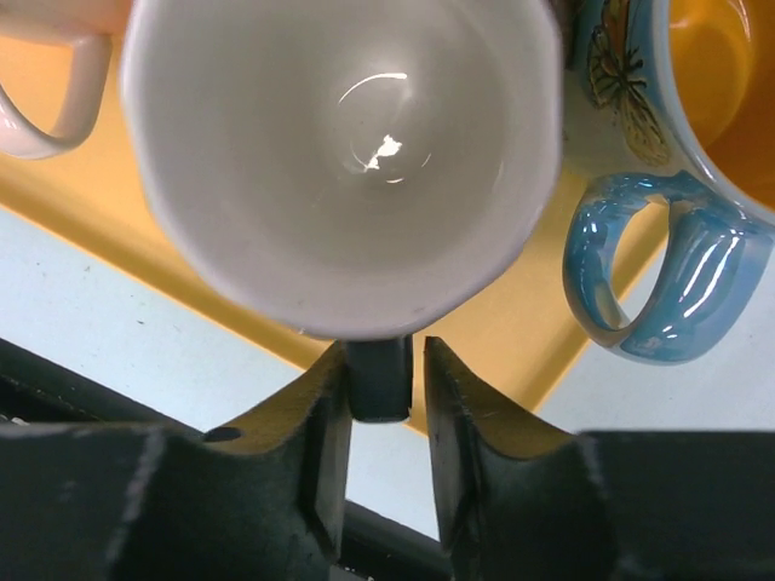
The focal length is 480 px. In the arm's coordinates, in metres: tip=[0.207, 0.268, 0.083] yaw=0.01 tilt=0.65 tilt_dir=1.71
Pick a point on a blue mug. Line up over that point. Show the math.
Blue mug: pixel (630, 145)
Spot straight below the gripper: (389, 347)
Error right in the picture ≈ 0.057 m
Error up in the picture ≈ 0.058 m
Picture right, in the arm's axes = (cos(yaw), sin(yaw)) = (cos(0.01), sin(0.01)) = (1.000, 0.010)
Picture up, in the arm's axes = (-sin(yaw), cos(yaw)) = (-0.010, 1.000)
Move = error right × picture right + error up × picture up = 0.057 × (1.000, 0.010) + 0.058 × (-0.010, 1.000) = (0.056, 0.059) m
Goal = tip + move = (0.207, 0.268) + (0.056, 0.059) = (0.263, 0.327) m
Distance to move = √(0.056² + 0.059²) = 0.081 m
Lined up before the move (within 0.02 m)? 0.081 ≥ 0.02, so no
